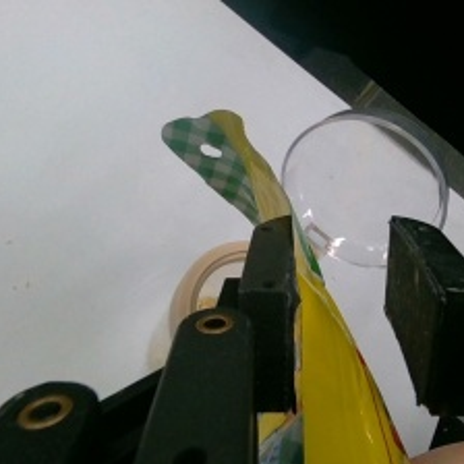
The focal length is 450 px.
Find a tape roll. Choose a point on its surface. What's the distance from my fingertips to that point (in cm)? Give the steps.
Where the fingertips would meet: at (338, 256), depth ≈ 11.2 cm
Tape roll: at (216, 266), depth ≈ 22.5 cm
Ahead = object depth - fingertip depth = 22.5 - 11.2 = 11.3 cm
Right of the fingertips ≈ -5.1 cm
Down from the fingertips ≈ 0.7 cm
Straight-line distance = √(ahead² + right² + down²) = √(11.3² + (-5.1)² + 0.7²) = 12.4 cm
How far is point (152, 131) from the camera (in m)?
0.350
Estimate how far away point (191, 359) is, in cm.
6.6
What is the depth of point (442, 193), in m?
0.195
